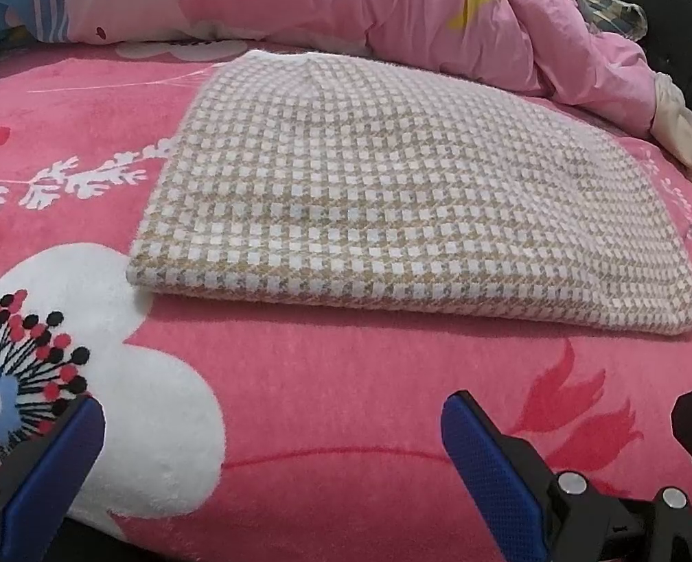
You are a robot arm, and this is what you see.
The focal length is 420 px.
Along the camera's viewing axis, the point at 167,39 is 50 centimetres out.
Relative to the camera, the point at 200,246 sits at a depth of 22 centimetres.
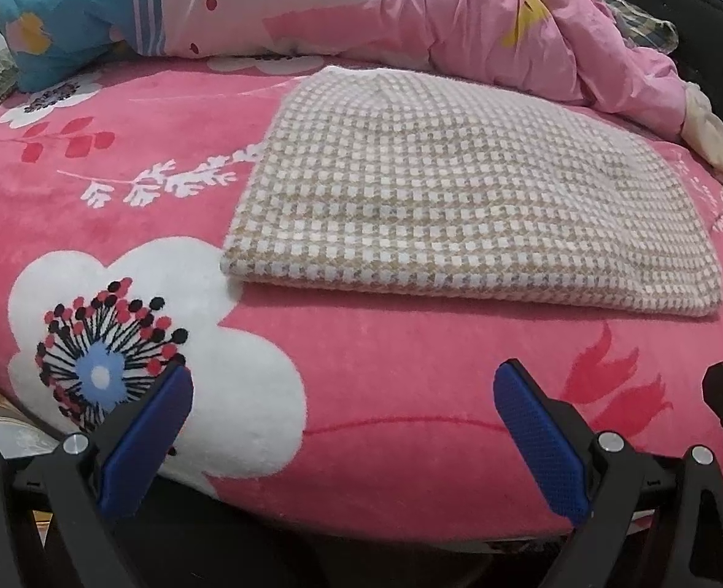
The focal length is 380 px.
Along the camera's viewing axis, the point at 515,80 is 50 centimetres out.
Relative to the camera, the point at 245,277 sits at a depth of 23 centimetres.
